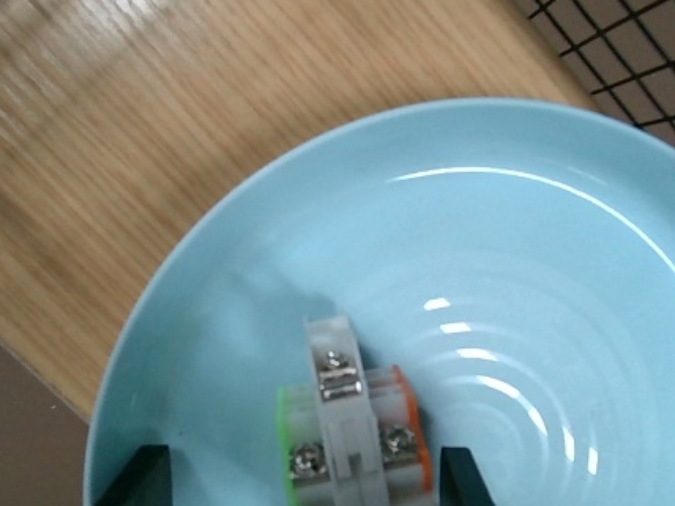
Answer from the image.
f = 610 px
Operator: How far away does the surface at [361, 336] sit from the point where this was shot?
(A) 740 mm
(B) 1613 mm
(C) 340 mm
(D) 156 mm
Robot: (D)
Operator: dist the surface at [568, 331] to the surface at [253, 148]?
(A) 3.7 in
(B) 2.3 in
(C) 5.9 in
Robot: (A)
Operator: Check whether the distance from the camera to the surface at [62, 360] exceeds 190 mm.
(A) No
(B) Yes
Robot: (A)
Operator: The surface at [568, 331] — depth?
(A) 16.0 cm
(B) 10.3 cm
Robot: (A)
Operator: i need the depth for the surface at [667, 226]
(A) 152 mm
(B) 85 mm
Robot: (A)
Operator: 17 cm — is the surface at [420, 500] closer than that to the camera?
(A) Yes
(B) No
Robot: (A)
